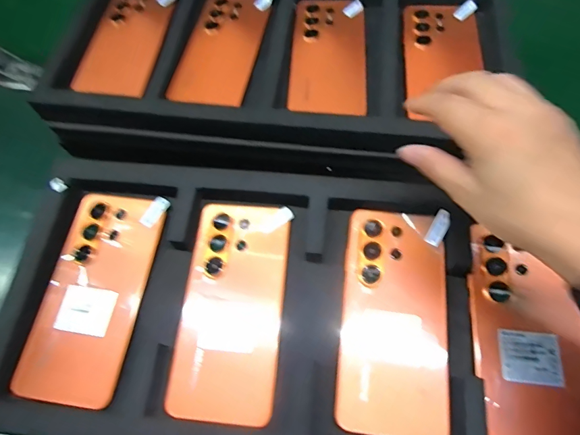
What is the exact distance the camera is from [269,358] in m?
0.294

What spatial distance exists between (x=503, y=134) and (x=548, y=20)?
92.5 centimetres

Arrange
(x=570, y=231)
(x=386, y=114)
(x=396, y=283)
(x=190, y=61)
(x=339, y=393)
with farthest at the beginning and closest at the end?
1. (x=190, y=61)
2. (x=386, y=114)
3. (x=396, y=283)
4. (x=339, y=393)
5. (x=570, y=231)

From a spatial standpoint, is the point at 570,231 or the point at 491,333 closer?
the point at 570,231

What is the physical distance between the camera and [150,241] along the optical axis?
1.083 ft

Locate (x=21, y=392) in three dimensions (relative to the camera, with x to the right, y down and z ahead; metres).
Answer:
(-0.202, 0.131, 0.285)

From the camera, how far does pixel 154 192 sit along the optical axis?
13.55 inches

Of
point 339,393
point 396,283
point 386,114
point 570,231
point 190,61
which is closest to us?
point 570,231

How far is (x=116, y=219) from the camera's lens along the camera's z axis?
1.111 feet

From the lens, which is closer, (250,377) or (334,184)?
(250,377)

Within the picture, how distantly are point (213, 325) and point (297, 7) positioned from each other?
359mm

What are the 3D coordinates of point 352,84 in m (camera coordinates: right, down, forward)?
(0.063, -0.135, 0.391)

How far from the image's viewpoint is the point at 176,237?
0.323m

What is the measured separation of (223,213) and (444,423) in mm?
232

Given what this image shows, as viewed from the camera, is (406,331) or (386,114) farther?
(386,114)

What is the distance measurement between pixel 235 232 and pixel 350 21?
0.923ft

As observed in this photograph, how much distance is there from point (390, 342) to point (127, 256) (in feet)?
0.742

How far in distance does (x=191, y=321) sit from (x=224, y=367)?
43 millimetres

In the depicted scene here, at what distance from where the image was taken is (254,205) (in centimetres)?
34.0

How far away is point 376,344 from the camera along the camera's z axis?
29.2cm

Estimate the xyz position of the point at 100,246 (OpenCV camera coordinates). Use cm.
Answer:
(-16.4, 2.5, 32.9)

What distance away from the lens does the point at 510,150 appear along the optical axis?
0.201 meters

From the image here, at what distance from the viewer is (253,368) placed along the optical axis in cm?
29.2
